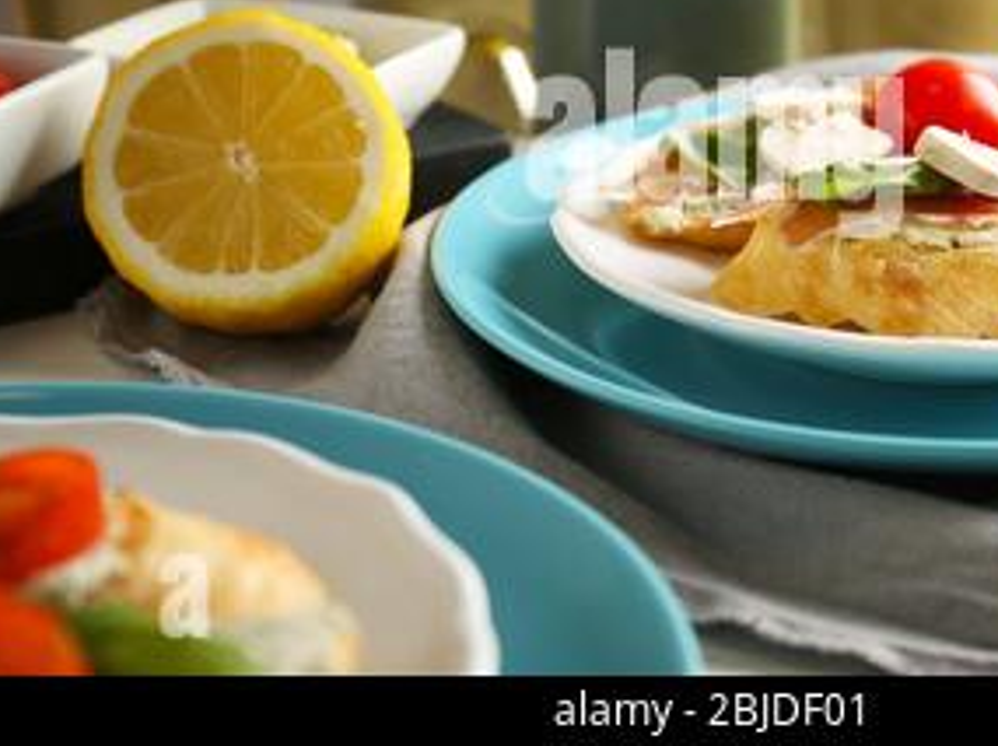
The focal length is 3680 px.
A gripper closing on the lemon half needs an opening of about 3.0 in.
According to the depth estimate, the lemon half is 34.4 in from the camera.
